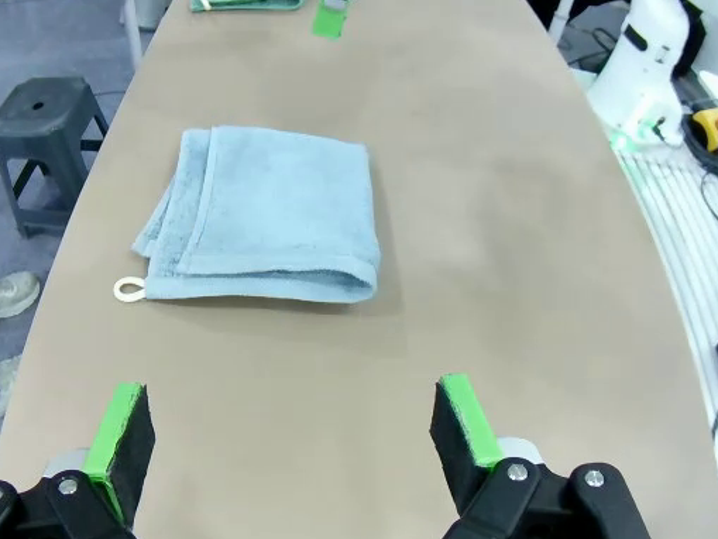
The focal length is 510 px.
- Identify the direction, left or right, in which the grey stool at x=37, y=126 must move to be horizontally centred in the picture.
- right
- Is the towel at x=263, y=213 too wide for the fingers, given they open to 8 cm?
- yes
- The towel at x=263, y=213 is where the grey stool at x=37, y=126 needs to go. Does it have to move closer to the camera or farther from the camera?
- closer
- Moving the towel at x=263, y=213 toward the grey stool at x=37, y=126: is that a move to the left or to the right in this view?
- left
